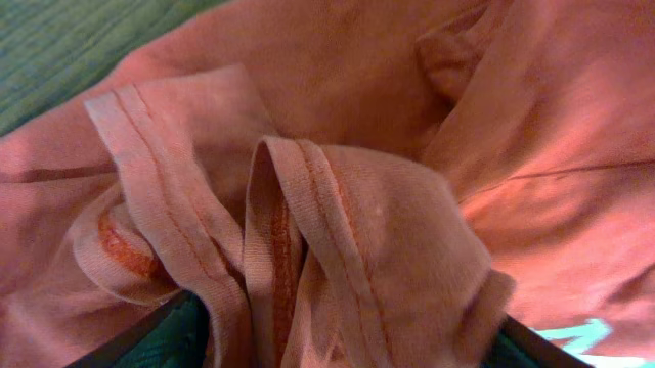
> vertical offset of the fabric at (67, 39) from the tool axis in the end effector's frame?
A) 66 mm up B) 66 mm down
A
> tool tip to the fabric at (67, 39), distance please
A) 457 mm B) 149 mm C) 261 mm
B
